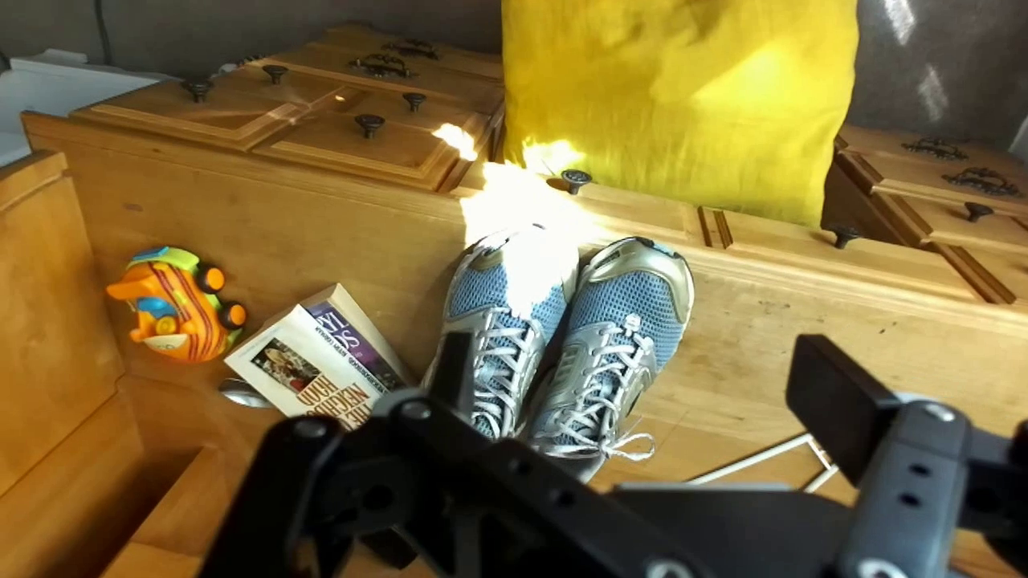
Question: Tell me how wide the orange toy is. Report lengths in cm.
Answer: Approximately 10.3 centimeters.

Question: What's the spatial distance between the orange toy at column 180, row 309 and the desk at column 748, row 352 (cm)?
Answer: My estimate is 53.6 centimeters.

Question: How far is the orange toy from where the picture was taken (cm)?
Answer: Roughly 55.9 centimeters.

